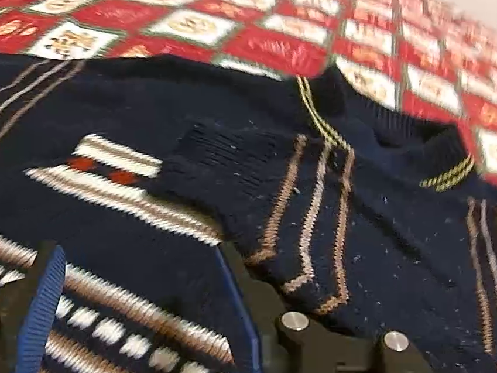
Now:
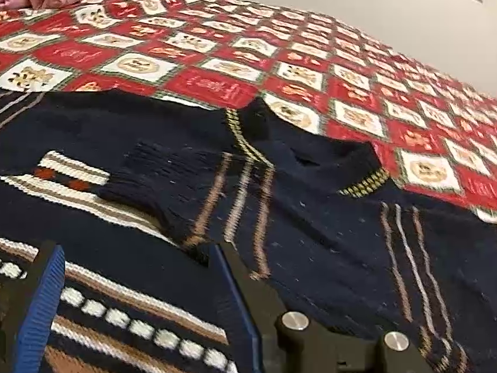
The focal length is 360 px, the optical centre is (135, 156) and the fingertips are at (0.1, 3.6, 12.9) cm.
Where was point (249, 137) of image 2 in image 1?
[323, 113]
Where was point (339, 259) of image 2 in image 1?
[424, 274]
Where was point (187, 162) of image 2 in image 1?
[252, 146]
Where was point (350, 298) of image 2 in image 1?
[432, 325]
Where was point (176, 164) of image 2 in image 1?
[239, 149]
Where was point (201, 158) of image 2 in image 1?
[269, 141]
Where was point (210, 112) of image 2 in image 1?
[277, 81]
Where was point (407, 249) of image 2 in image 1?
[491, 259]
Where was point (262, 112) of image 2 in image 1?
[336, 80]
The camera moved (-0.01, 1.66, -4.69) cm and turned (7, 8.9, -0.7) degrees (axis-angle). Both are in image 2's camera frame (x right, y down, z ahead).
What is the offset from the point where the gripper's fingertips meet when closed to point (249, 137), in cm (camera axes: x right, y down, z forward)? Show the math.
In image 1: (323, 113)
Lens distortion: too large to triangulate
Estimated depth ≈ 30.8 cm
Right of the camera ≈ 10.2 cm
Down from the camera ≈ -1.7 cm
From the fingertips = (right, down, depth) - fingertips = (10.2, -1.7, 30.8) - (0.1, 3.6, 12.9) = (10.1, -5.3, 17.9) cm
Between the fingers? no
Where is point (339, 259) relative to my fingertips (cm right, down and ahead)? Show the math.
In image 1: (424, 274)
Lens distortion: too large to triangulate
Estimated depth ≈ 20.3 cm
Right of the camera ≈ 13.4 cm
Down from the camera ≈ 6.8 cm
From the fingertips = (right, down, depth) - fingertips = (13.4, 6.8, 20.3) - (0.1, 3.6, 12.9) = (13.3, 3.2, 7.4) cm
Between the fingers? no
